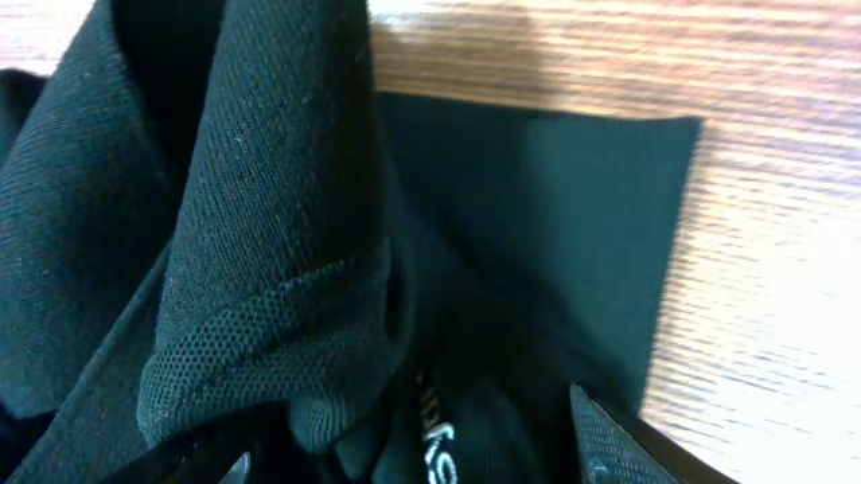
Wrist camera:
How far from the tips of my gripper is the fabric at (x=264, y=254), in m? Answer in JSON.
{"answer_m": 0.049}
